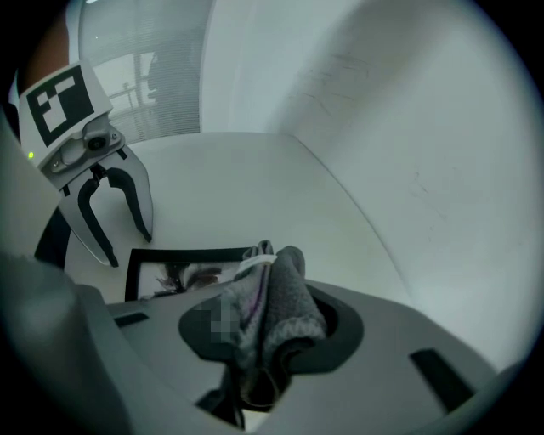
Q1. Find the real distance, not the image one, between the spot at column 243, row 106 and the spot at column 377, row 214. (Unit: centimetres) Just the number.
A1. 98.1

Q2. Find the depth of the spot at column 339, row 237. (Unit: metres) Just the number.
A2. 0.218

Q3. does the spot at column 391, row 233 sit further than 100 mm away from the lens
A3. Yep

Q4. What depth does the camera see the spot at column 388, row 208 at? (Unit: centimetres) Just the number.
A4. 22.5

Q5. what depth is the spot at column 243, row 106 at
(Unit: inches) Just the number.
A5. 27.9

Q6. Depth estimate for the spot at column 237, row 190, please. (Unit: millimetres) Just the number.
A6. 215

